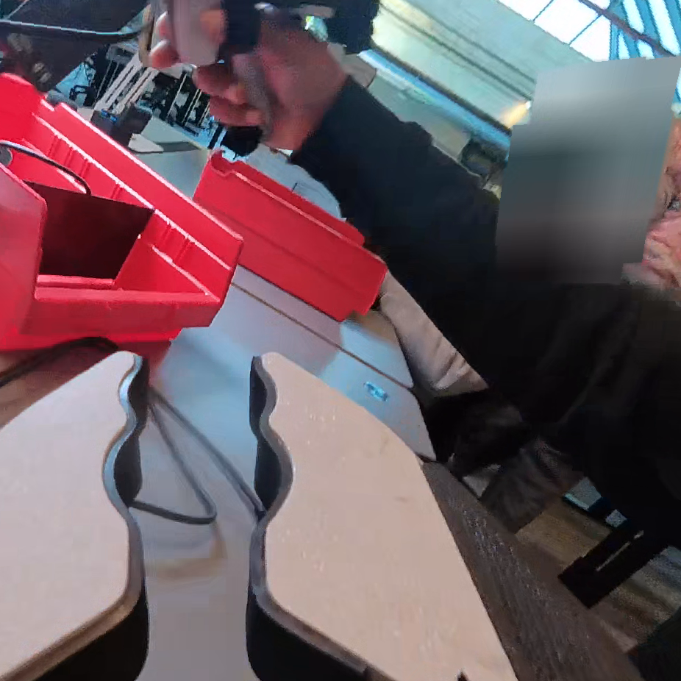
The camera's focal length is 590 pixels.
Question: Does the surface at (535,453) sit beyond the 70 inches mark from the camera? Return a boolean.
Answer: false

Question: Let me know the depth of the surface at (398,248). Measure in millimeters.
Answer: around 490 millimeters

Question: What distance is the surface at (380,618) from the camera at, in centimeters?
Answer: around 7.0 centimeters

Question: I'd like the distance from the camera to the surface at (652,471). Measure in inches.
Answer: around 18.2 inches

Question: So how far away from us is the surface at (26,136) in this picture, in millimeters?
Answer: around 555 millimeters

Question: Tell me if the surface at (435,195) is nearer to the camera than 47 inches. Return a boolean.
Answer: true

